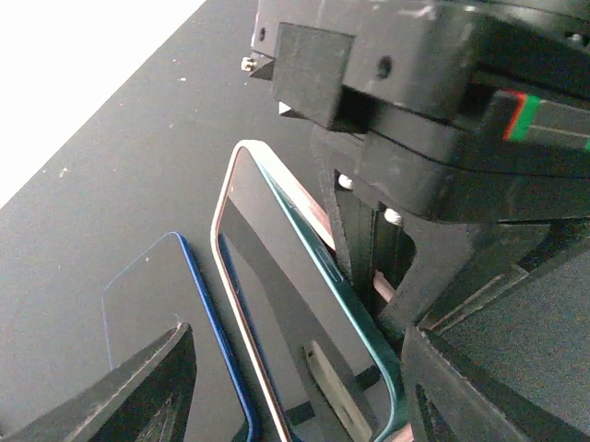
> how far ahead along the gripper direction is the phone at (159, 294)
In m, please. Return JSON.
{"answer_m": 0.106}
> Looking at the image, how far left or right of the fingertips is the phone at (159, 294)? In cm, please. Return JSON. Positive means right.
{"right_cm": -8.6}
